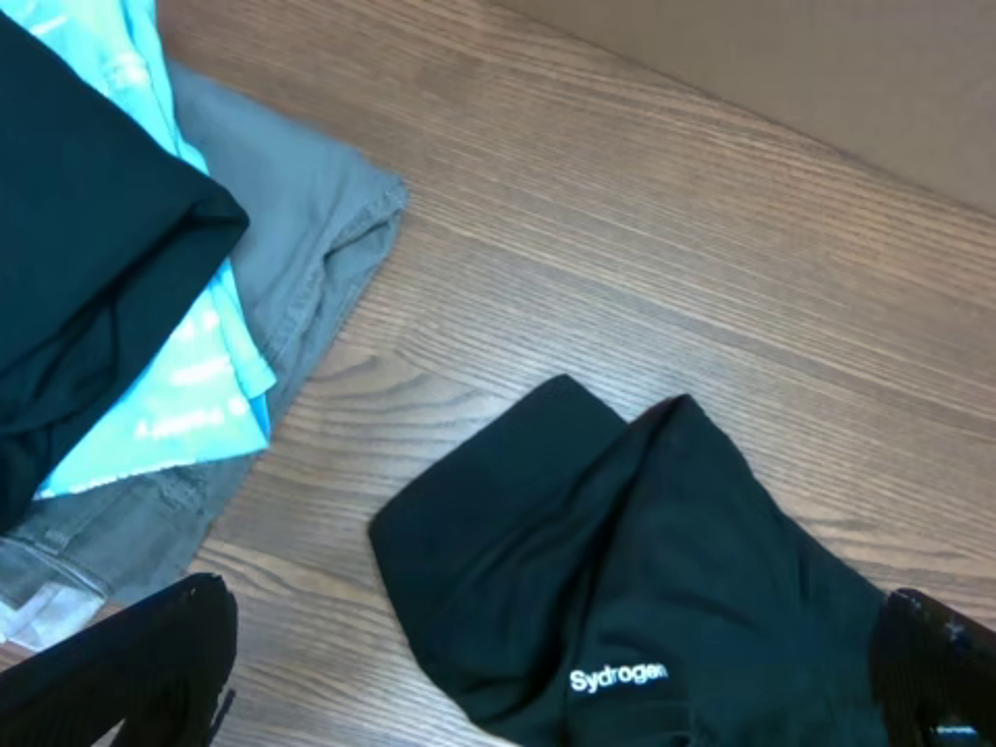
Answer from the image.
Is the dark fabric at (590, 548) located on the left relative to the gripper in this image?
no
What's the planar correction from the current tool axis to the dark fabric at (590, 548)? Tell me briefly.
Move 0.7 in to the right and 7.4 in down.
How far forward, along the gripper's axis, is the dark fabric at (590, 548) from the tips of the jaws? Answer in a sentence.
The dark fabric at (590, 548) lies ahead of the gripper tips, along the gripper axis, by 9.2 in.
